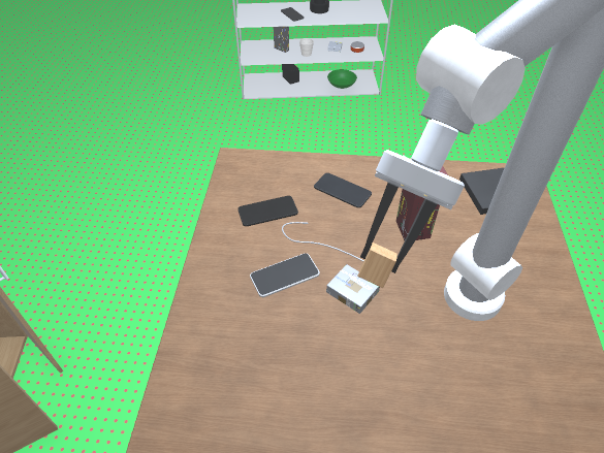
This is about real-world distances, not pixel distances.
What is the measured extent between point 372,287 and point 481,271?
228 mm

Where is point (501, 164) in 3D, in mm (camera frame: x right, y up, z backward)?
(547, 170, -1399)

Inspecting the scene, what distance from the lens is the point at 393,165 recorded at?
0.68 meters

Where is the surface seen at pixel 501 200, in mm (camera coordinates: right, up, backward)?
(338, 44, -864)

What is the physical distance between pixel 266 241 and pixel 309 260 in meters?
0.12

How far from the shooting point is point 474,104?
2.058 ft

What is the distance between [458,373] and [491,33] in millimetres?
638

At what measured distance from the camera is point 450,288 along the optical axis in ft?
3.54

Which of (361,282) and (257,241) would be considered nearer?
(361,282)

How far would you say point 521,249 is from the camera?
119.6 cm

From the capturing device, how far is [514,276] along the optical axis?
100.0 centimetres

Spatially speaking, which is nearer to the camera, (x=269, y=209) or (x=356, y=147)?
(x=269, y=209)

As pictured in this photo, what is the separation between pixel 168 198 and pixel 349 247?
1.66 metres

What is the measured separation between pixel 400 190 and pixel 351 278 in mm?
340

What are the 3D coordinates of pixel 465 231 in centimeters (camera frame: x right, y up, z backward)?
(39.5, -1.3, -123.3)

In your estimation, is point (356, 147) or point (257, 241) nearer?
point (257, 241)

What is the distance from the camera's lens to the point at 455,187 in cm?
67.4

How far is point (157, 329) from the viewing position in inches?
83.41

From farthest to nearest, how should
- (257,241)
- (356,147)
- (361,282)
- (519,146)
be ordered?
(356,147)
(257,241)
(361,282)
(519,146)

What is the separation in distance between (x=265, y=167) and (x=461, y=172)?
52.9 centimetres

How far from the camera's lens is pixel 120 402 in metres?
1.91

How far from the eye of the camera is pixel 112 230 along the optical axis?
2491 mm

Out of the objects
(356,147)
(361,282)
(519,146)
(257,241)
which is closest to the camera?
(519,146)
